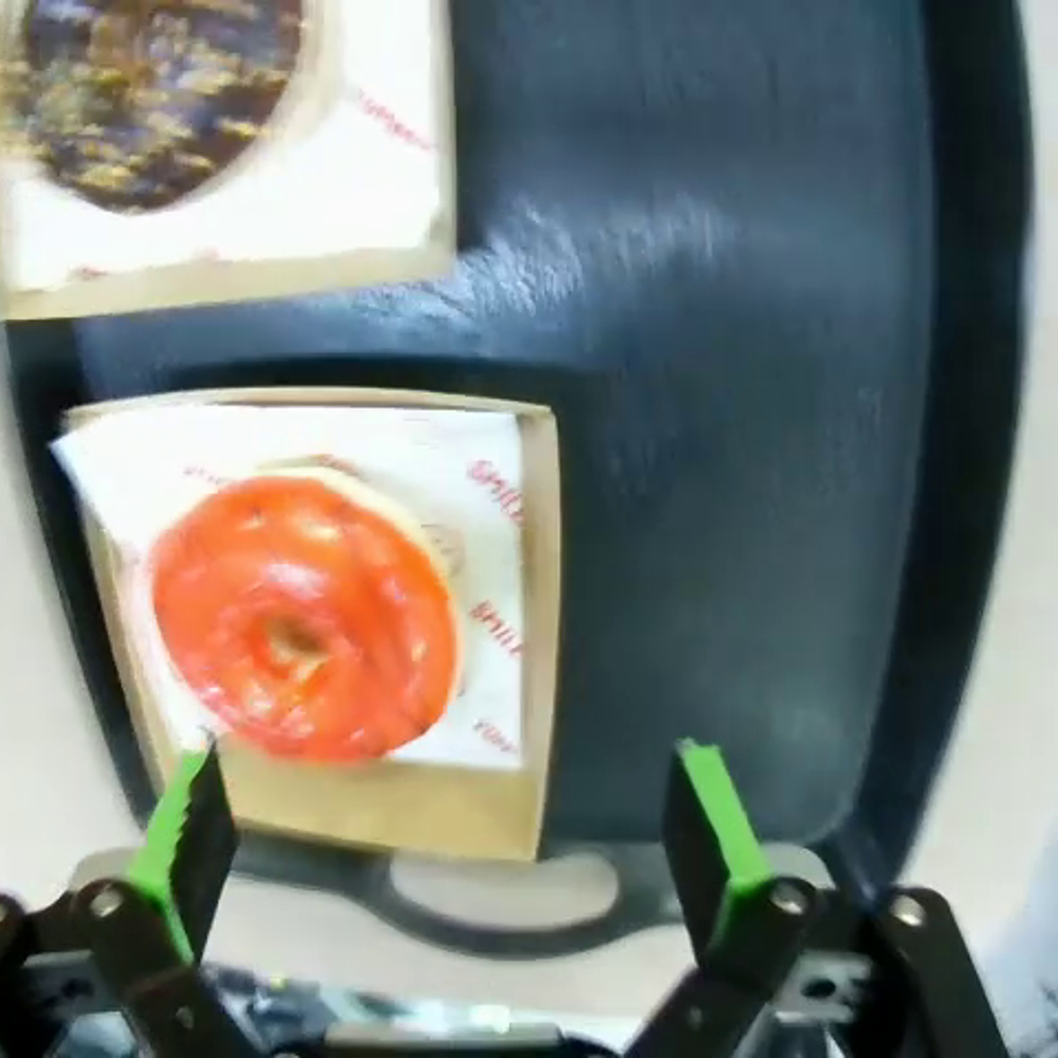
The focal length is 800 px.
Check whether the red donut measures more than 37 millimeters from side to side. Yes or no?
yes
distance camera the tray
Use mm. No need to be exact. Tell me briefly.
The tray has a depth from the camera of 196 millimeters.
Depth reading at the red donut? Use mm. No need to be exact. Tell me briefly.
The red donut is at a depth of 216 millimeters.
